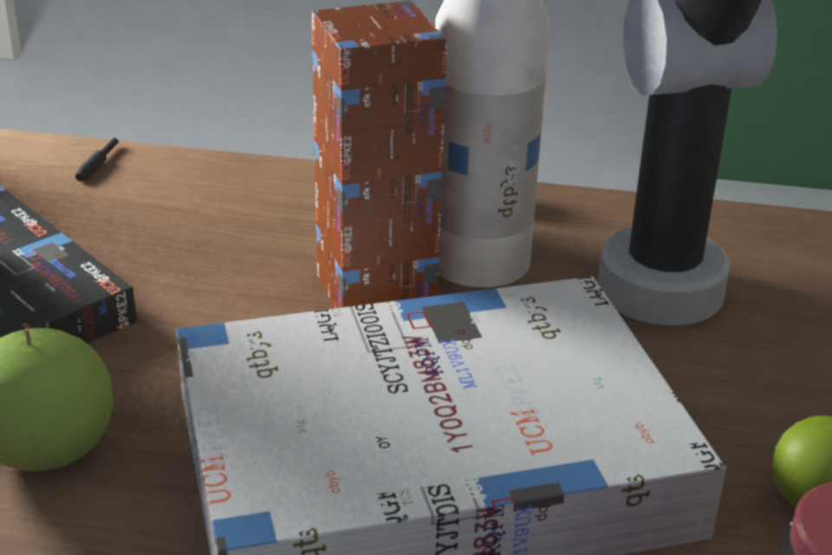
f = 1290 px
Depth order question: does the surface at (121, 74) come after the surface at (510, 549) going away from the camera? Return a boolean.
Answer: True
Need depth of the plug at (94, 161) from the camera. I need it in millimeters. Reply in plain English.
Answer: About 1056 millimetres from the camera.
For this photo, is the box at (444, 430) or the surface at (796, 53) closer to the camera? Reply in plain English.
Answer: The box at (444, 430) is closer to the camera.
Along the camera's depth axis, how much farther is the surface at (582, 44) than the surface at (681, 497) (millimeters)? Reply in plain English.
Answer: The gap is 2605 millimetres.
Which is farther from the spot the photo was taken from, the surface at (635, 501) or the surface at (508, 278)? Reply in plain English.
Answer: Farther: the surface at (508, 278)
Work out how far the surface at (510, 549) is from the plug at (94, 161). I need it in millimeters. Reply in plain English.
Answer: It's about 543 millimetres.
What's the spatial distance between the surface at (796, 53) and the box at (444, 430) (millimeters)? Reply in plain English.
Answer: Around 2025 millimetres, point to point.
